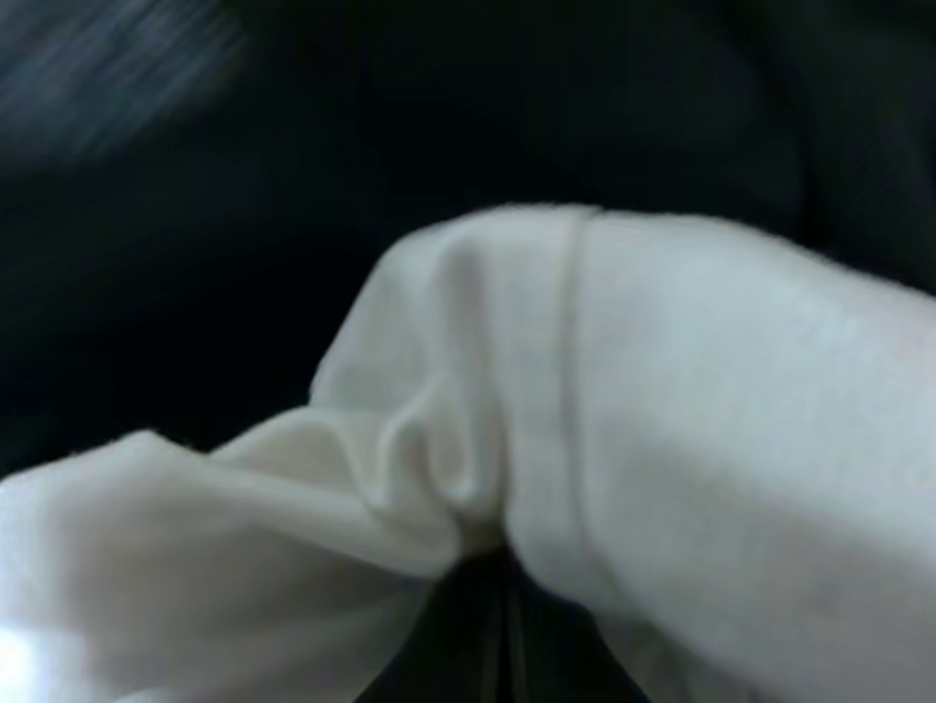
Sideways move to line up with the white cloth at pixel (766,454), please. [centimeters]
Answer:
3.6 cm to the right
